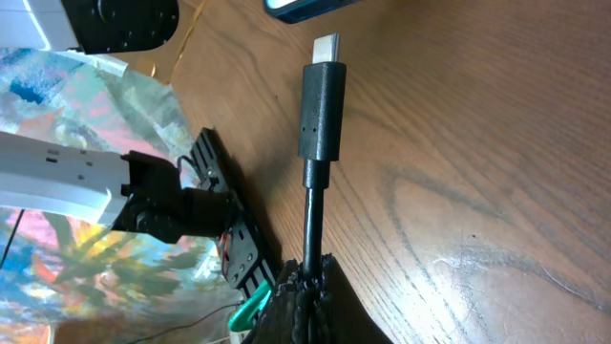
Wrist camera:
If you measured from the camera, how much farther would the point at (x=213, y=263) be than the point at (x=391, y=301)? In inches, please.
44.8 inches
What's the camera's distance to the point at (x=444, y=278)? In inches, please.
9.4 inches
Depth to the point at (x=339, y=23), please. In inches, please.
15.2 inches
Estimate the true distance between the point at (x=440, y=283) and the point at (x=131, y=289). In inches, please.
53.8 inches
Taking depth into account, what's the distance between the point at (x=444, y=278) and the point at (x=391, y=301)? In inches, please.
2.0 inches
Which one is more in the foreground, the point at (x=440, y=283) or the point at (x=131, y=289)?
The point at (x=440, y=283)
